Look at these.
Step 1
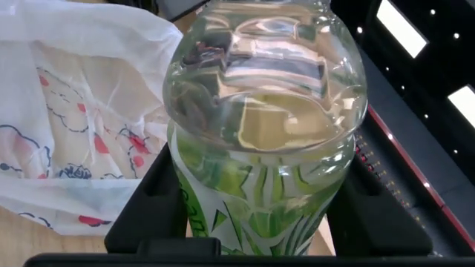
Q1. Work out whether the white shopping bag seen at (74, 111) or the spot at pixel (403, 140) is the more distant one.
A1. spot at pixel (403, 140)

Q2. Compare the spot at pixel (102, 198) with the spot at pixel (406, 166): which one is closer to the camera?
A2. spot at pixel (102, 198)

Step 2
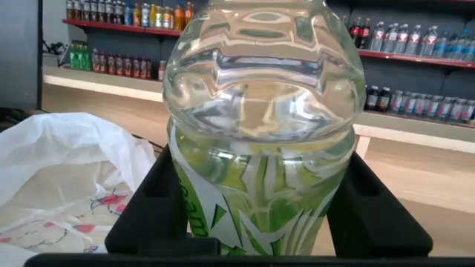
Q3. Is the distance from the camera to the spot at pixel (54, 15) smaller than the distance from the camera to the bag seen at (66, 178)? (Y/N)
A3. N

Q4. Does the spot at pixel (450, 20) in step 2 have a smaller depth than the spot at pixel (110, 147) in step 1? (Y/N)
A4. N

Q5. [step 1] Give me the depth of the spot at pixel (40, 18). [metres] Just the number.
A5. 0.255

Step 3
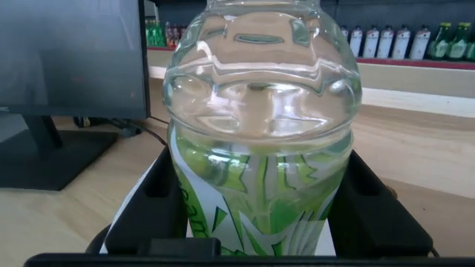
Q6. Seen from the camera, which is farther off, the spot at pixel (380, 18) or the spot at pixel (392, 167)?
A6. spot at pixel (380, 18)

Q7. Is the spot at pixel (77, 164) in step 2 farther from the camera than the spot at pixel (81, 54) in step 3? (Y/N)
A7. Y

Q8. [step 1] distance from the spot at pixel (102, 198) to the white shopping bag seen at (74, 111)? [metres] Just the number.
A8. 0.125

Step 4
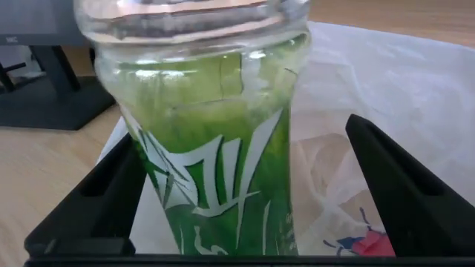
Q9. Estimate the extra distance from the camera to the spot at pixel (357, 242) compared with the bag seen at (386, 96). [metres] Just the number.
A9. 0.033

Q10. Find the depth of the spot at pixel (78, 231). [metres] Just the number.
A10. 0.063

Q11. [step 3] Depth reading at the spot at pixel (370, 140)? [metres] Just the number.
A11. 0.387

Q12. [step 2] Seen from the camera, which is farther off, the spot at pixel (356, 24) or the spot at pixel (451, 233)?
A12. spot at pixel (356, 24)

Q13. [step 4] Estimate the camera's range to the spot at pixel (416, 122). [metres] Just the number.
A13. 0.145

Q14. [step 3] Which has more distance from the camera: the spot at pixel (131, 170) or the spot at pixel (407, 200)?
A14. spot at pixel (131, 170)

